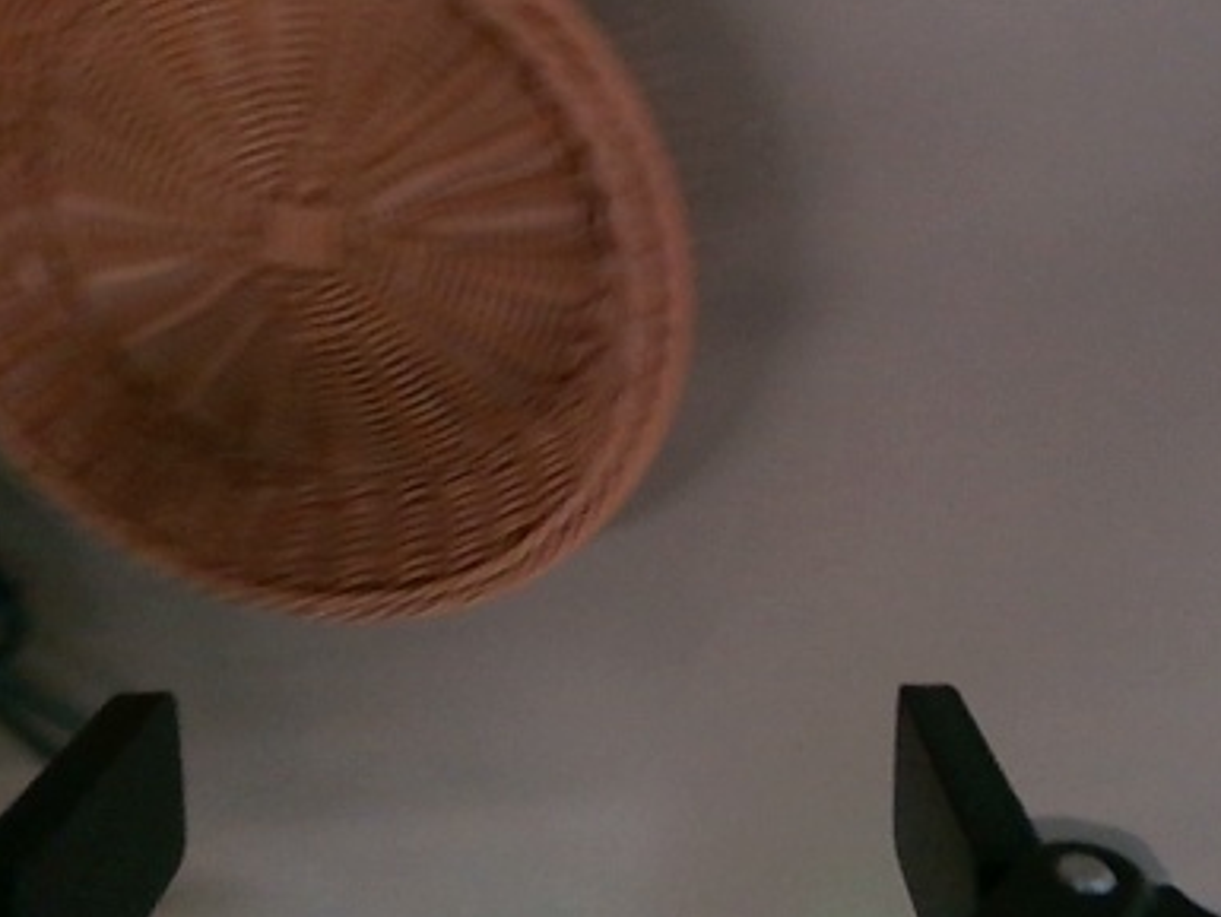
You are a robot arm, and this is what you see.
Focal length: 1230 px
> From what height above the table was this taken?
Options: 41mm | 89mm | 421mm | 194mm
421mm
